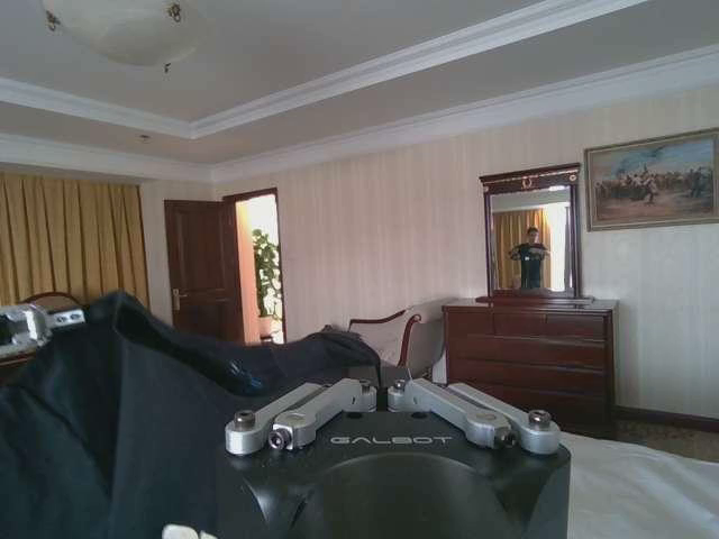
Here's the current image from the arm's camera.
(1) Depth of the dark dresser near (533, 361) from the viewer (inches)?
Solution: ~118.4 in
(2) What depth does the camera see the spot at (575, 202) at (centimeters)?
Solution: ~316.7 cm
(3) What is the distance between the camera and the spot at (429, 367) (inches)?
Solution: ~142.7 in
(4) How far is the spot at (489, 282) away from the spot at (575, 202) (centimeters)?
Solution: ~86.7 cm
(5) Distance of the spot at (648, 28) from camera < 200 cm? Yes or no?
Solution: no
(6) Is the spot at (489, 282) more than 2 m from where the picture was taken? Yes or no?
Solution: yes
